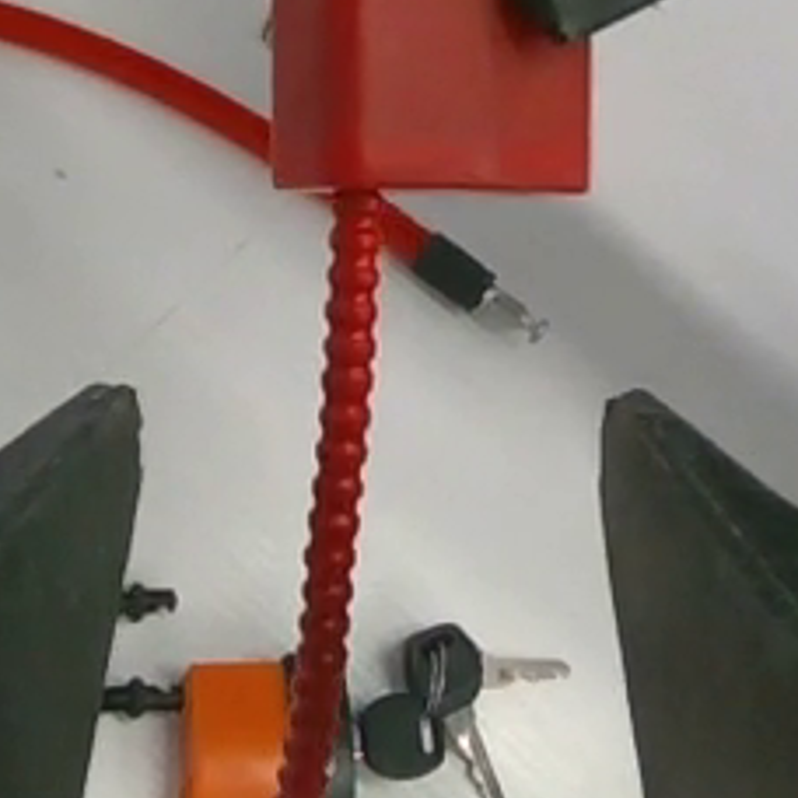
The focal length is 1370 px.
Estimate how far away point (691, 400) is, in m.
0.481
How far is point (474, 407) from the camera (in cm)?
44.4
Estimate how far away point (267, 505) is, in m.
0.399
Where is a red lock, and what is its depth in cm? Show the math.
Location: (414, 82)
Opposite edges: (274, 36), (547, 36)
Span in pixels = 547 - 274 = 273 px
Real span ≈ 2.9 cm
Distance = focal length * real span / span in pixels = 1370 * 2.9 / 273 = 14.6 cm
